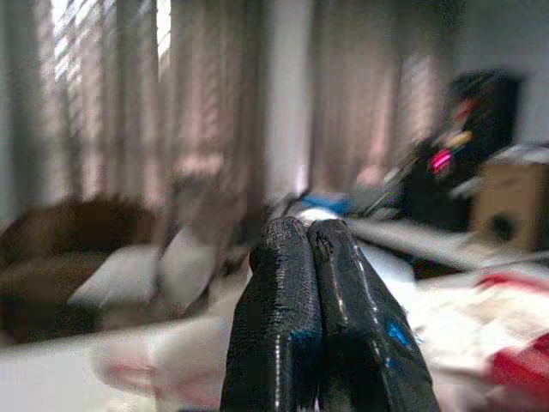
Prompt: Looking at this photo, would you say the point at (345, 233) is nearer to the camera than the point at (494, 300)? (Y/N)
Response: Y

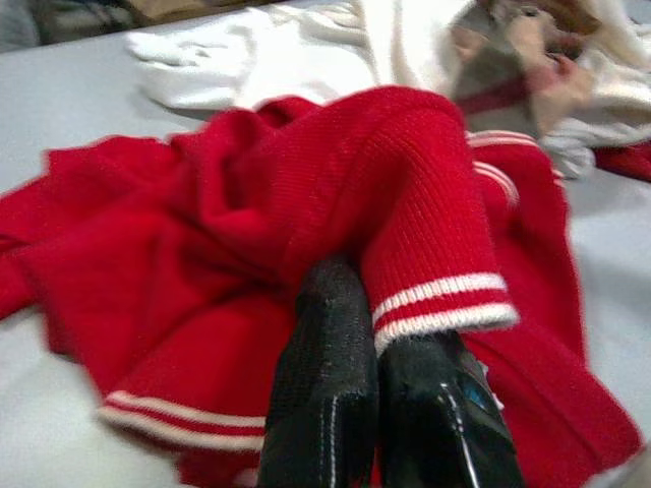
Prompt: Looking at this photo, would you say the point at (302, 336) is nearer to the camera than the point at (154, 93)? (Y/N)
Response: Y

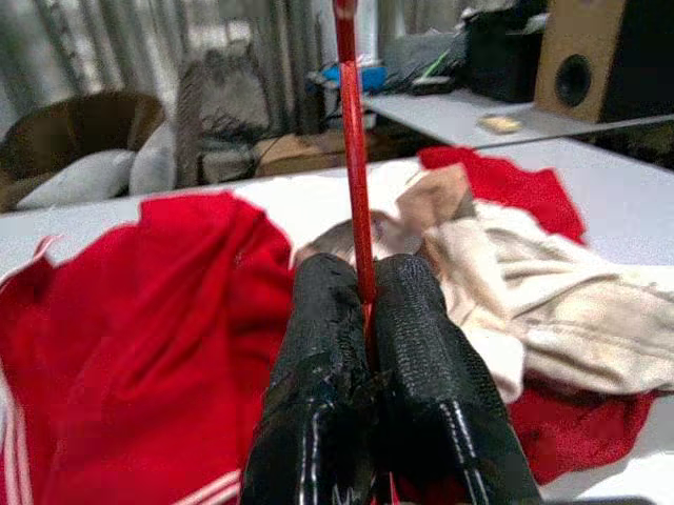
Prompt: Looking at this photo, would you say the point at (74, 405) is nearer to the camera than the point at (539, 101)? (Y/N)
Response: Y

